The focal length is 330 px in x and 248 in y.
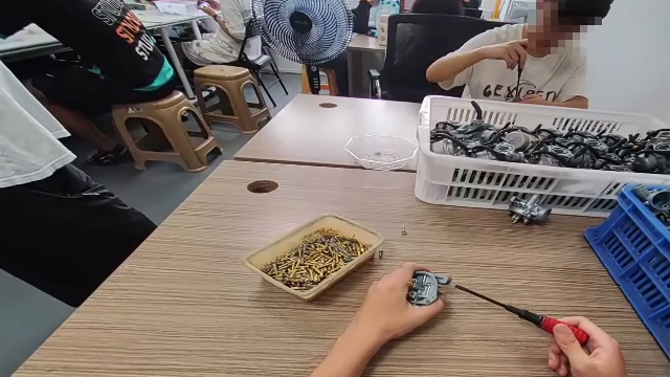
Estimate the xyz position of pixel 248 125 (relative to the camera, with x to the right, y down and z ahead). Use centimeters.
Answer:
(-56.9, -54.6, 272.4)

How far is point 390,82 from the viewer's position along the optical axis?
6.454 feet

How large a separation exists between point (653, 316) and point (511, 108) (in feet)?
2.48

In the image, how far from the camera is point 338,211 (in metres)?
0.72

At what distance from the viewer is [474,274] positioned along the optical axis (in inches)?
17.43

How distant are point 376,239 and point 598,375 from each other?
35.1 centimetres

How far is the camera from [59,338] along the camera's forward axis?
0.43 m

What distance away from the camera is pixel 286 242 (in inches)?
20.89

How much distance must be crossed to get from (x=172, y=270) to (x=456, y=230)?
18.65 inches

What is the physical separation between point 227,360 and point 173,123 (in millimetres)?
2062

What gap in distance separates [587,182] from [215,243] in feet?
2.20

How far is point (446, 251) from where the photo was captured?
1.760 feet

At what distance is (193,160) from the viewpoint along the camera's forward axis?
87.38 inches

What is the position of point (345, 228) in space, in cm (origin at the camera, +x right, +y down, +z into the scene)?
(1.7, 8.6, 55.1)

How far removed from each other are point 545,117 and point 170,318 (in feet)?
3.30

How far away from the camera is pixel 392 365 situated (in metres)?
0.34

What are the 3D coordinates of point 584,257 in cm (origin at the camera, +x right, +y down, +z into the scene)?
(44.5, 15.5, 50.5)

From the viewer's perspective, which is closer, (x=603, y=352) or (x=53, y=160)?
(x=603, y=352)

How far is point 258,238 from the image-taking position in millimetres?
607

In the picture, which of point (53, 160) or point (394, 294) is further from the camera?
point (53, 160)
